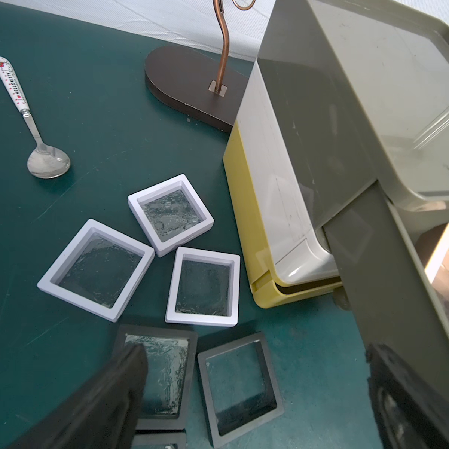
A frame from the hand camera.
sideways offset of the spoon located at x=49, y=162 from fingertips: 21.3 cm to the left.
jaw tip to the white box located at x=92, y=229 distance: 22.2 cm.
Fingers up or down in cam image for the spoon located at x=49, y=162: Up.
fingertip plane to the spoon located at x=49, y=162: 19.2 cm.
